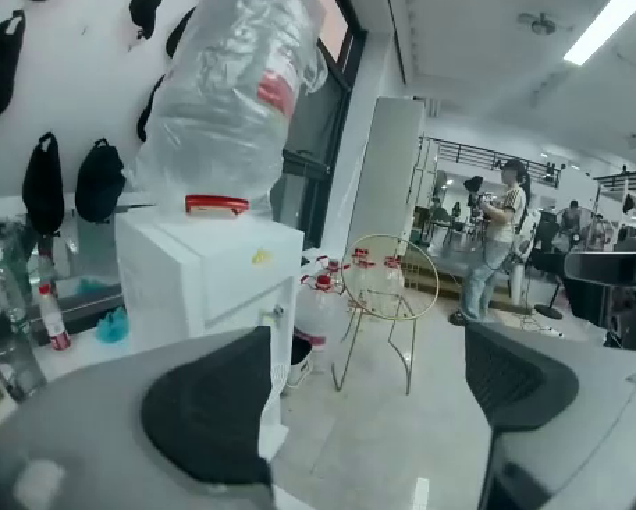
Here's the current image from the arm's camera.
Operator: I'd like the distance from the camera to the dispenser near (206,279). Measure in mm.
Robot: 275 mm
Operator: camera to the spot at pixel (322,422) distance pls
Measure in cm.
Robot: 83.5 cm
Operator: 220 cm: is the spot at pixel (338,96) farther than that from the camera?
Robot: no
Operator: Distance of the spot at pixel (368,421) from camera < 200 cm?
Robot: yes
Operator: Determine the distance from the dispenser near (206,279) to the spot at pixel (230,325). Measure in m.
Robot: 0.113 m
